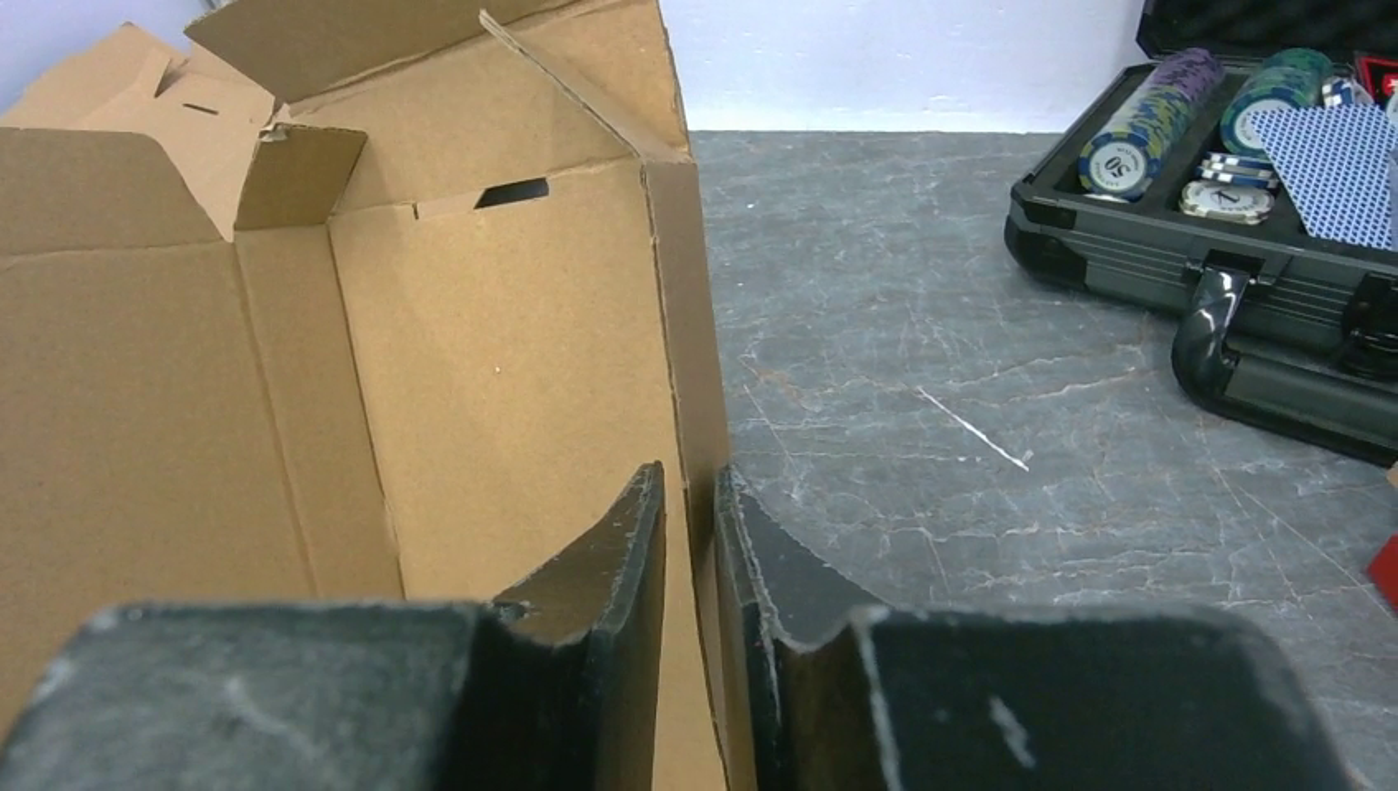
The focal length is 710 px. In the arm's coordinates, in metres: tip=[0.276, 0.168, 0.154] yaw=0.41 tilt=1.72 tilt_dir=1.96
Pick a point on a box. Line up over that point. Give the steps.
Box: at (361, 350)
Spot straight below the gripper: (687, 477)
Gap right in the image: about -0.108 m
Gap up in the image: about 0.076 m
Image right, in the arm's axes = (cos(yaw), sin(yaw)) = (cos(0.41), sin(0.41)) = (0.917, 0.399)
Image up, in the arm's axes = (-sin(yaw), cos(yaw)) = (-0.399, 0.917)
Move = gap right * image right + gap up * image up = -0.108 * (0.917, 0.399) + 0.076 * (-0.399, 0.917) = (-0.129, 0.027) m
Goal = tip + move = (0.276, 0.168) + (-0.129, 0.027) = (0.147, 0.195) m
Distance to move = sqrt((-0.129)^2 + 0.027^2) = 0.132 m
Lined up already (within 0.02 m)? 0.132 >= 0.02, so no
